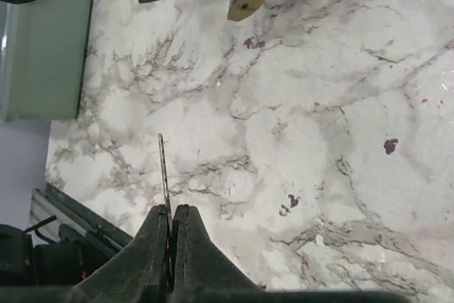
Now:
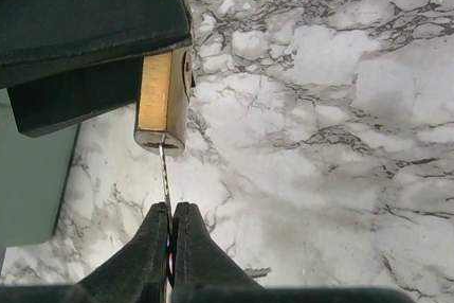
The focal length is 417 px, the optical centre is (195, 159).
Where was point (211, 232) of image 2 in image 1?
[170, 44]
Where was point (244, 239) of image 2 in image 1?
[189, 36]
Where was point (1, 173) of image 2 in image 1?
[31, 54]
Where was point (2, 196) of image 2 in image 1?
[33, 73]
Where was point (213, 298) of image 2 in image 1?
on the gripper
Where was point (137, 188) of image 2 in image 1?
[127, 44]
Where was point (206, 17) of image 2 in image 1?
out of view
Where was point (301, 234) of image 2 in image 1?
[218, 11]
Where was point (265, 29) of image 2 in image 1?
out of view
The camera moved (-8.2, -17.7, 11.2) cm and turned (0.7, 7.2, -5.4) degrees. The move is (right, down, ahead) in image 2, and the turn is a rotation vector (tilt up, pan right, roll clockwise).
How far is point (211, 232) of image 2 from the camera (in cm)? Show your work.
Same point in image 1: (170, 44)
Lens distortion: small
With the camera's turn undone = (170, 44) rotated by (-0.7, -7.2, 5.4) degrees = (128, 44)
Parallax in y = 44 - 232 = -188 px
Pixels from centre = 44 - 159 = -115 px
Depth = (focal length · move down - pixels from centre · move ahead) / parallax = (417 · (-17.7) - (-115) · 11.2) / (-188) = (-7380.9 - (-1288)) / (-188) = -6092.9 / (-188) = 32.4 cm
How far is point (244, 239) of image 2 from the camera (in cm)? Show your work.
Same point in image 1: (189, 36)
Lens distortion: small
With the camera's turn undone = (189, 36) rotated by (-0.7, -7.2, 5.4) degrees = (148, 38)
Parallax in y = 38 - 239 = -201 px
Pixels from centre = 38 - 159 = -121 px
Depth = (focal length · move down - pixels from centre · move ahead) / parallax = (417 · (-17.7) - (-121) · 11.2) / (-201) = (-7380.9 - (-1355.2)) / (-201) = -6025.7 / (-201) = 30.0 cm
